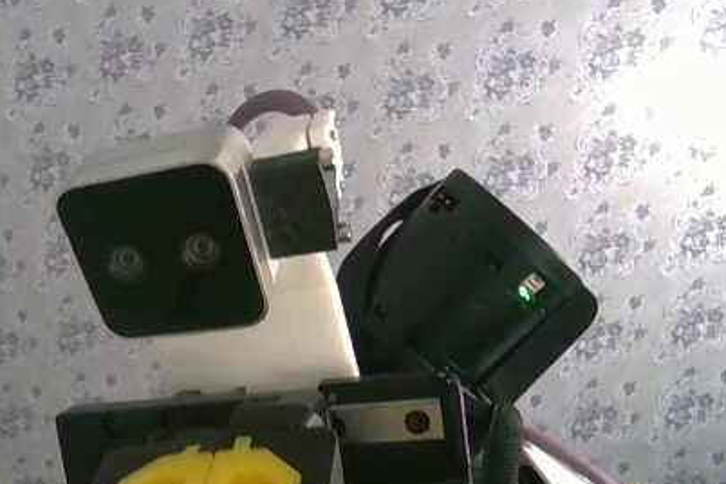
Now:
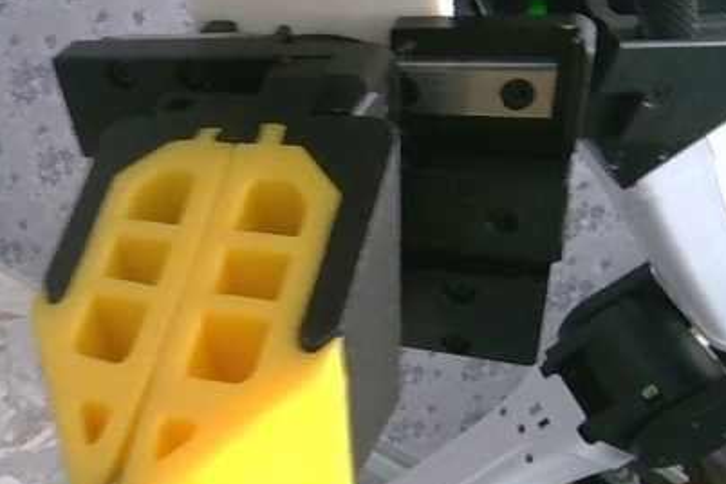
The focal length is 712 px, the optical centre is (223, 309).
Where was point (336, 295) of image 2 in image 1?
moved
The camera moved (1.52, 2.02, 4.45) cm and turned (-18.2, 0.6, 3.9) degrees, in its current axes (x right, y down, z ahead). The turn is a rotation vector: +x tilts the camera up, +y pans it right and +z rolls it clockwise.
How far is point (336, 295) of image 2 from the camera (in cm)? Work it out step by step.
Match in image 1: it moved, so can't triangulate
Depth ≈ 9.8 cm
